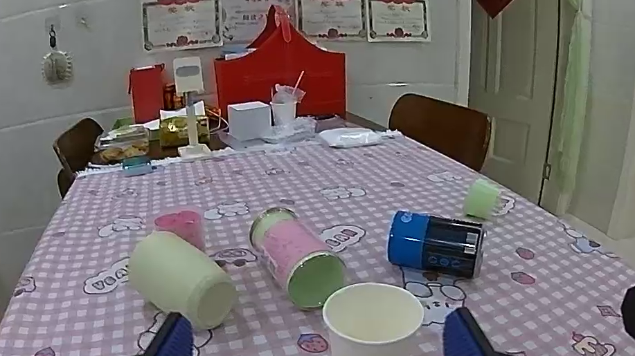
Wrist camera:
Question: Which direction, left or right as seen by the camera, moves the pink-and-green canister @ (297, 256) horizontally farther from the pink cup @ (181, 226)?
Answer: Right

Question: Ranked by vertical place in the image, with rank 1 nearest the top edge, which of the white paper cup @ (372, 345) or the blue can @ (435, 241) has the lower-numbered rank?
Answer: The blue can

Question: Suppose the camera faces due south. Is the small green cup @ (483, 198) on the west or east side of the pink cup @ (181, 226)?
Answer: West

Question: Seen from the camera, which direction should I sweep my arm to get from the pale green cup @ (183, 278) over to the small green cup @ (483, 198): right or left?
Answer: Right

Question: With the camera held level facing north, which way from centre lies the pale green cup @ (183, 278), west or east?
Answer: West

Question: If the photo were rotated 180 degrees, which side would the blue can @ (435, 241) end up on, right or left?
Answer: Left

